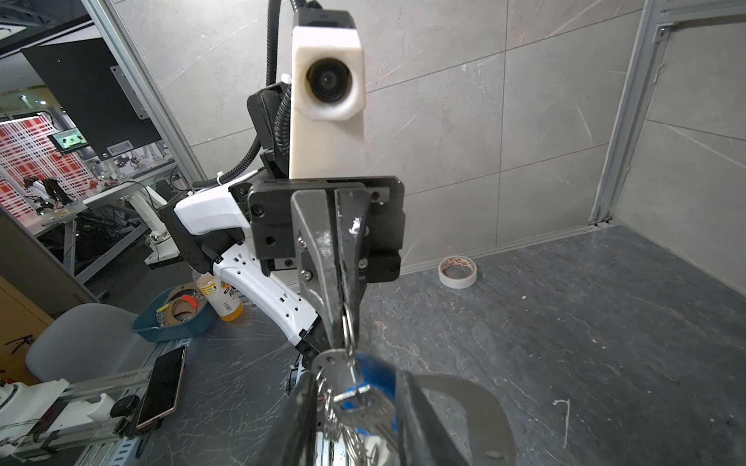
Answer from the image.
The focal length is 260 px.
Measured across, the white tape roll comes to 92 millimetres.
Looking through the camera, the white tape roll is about 629 millimetres away.
